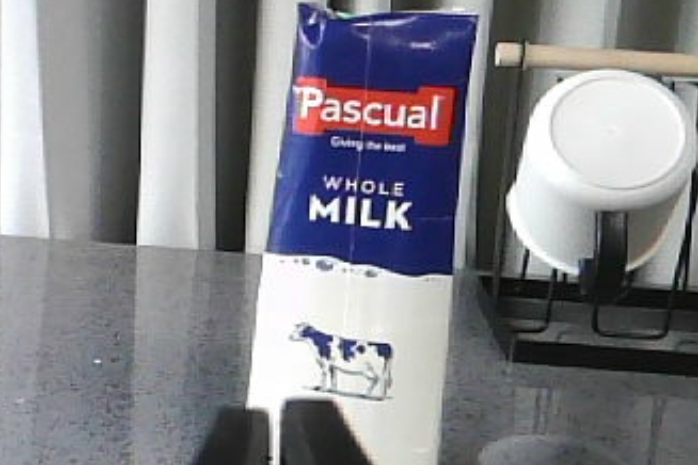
Query: How wide must the gripper open to fit around the cup at (607, 158)?
Result: 8.6 centimetres.
Query: Tell me the distance from the viewpoint to the cup at (607, 158).
Result: 55.2 centimetres.
